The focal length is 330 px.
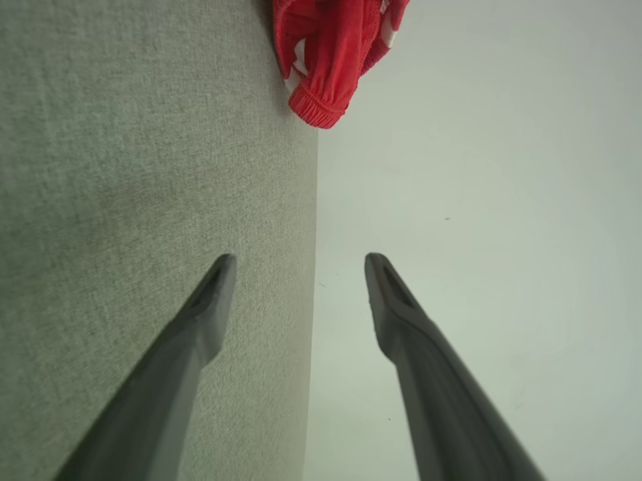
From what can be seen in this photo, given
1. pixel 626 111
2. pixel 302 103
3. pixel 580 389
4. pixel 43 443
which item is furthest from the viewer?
pixel 580 389

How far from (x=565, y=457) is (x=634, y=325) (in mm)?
365

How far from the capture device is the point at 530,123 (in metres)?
0.527

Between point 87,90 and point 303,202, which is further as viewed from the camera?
point 303,202

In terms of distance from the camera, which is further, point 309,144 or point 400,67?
point 400,67

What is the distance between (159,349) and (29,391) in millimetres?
52

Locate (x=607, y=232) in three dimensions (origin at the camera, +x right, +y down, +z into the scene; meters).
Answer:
(0.492, -0.013, 0.578)

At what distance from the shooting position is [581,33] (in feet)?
1.542

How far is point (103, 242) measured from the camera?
0.313 ft

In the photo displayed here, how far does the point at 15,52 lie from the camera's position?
2.51 inches

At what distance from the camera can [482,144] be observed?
0.547m

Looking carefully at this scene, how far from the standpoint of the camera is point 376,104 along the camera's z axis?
53.3 cm

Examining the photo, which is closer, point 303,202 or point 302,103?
point 302,103

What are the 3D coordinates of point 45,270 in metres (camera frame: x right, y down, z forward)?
(-0.075, 0.008, 0.081)

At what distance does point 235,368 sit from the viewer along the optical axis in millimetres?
194

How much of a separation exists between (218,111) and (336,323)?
0.634m

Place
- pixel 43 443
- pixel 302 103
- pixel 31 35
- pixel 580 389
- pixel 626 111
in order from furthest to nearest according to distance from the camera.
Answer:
1. pixel 580 389
2. pixel 626 111
3. pixel 302 103
4. pixel 43 443
5. pixel 31 35

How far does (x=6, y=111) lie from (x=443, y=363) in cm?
11.1

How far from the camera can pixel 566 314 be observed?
64.5 cm

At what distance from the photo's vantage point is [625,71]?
18.87 inches

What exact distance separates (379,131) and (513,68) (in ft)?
0.709

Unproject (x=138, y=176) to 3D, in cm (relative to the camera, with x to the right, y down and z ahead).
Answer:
(-6.1, -2.1, 10.3)
